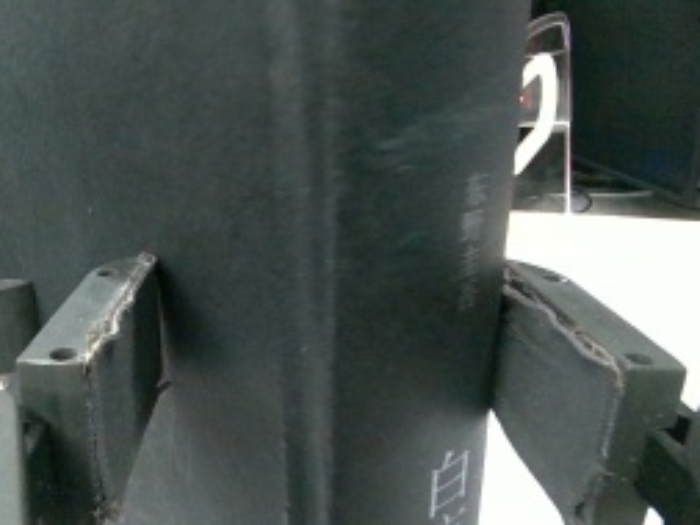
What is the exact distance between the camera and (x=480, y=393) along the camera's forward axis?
0.094 meters

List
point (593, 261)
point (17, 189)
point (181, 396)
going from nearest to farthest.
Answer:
point (181, 396), point (17, 189), point (593, 261)

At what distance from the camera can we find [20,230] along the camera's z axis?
5.90 inches

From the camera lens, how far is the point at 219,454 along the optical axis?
95 mm

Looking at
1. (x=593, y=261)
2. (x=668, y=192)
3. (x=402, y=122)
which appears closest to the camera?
(x=402, y=122)

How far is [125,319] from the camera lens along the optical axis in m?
0.079

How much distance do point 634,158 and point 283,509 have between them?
181.1 centimetres

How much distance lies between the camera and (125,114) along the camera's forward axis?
88 millimetres

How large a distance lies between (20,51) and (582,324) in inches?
4.64

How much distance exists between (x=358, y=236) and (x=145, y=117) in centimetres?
3.8

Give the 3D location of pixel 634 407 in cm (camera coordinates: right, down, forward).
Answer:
(3.3, 1.7, 7.4)

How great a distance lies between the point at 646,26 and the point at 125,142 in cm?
170.9

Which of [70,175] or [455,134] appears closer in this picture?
[455,134]

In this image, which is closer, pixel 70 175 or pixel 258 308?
pixel 258 308

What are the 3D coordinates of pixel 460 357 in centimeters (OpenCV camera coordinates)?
(1.5, 1.4, 8.8)

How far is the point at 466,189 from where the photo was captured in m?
0.079

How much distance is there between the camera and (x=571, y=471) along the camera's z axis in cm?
8.1

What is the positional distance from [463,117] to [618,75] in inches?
70.33

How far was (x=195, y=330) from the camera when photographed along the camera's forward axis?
9.0cm

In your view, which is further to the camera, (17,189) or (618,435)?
(17,189)

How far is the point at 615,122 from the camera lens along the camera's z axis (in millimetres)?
1728

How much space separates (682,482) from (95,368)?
0.068 m

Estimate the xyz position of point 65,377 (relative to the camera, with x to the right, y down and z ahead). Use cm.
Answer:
(-3.3, 1.3, 6.5)
